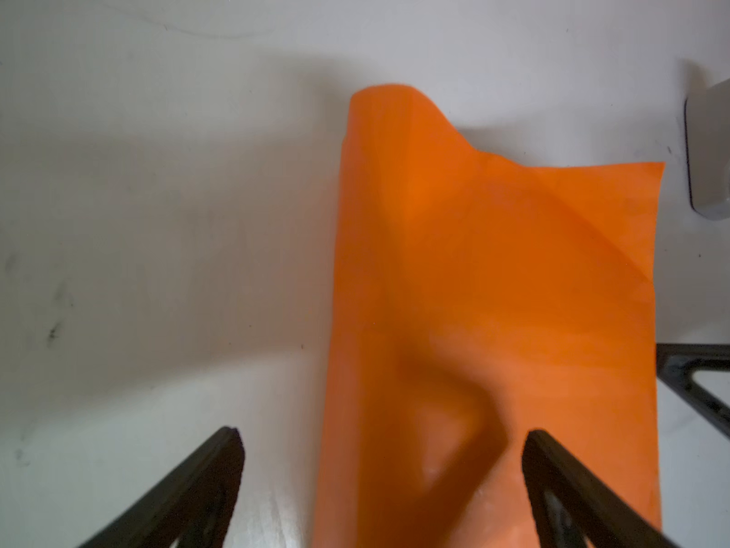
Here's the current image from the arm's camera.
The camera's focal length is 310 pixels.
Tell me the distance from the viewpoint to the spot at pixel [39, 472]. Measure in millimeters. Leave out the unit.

127

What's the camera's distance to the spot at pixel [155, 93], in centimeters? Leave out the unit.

15.2

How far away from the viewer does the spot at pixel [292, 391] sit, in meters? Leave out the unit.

0.157

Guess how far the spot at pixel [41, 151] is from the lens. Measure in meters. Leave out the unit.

0.138

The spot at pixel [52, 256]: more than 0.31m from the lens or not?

no

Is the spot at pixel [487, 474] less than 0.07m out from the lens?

no

